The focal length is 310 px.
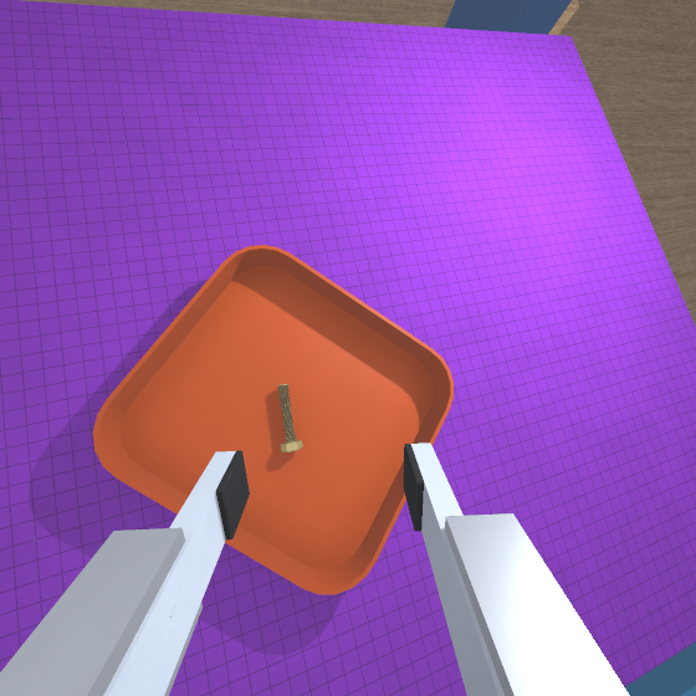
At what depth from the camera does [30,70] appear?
352 mm

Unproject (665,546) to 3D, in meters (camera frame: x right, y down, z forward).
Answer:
(0.404, 0.252, 0.396)

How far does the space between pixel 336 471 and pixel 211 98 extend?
1.565ft

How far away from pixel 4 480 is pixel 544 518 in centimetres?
55.2

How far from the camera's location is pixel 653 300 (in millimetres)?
479

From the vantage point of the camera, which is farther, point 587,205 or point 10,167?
point 587,205

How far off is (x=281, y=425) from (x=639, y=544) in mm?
468

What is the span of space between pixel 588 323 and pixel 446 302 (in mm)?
220

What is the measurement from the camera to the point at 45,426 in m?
0.287

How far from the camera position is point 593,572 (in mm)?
369

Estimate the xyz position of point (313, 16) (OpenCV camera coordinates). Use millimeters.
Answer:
(-176, -1701, 1597)

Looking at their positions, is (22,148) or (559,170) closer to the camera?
(22,148)

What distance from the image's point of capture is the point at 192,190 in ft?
1.189

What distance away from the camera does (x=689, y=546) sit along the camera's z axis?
1.323 ft

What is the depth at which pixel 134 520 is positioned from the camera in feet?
0.941

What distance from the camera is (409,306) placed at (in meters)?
0.390

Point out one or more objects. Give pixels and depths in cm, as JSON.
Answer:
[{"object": "bolt", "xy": [287, 421], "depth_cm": 31.6}, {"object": "tray", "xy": [238, 404], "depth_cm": 32.3}]

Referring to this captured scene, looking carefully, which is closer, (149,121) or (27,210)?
(27,210)
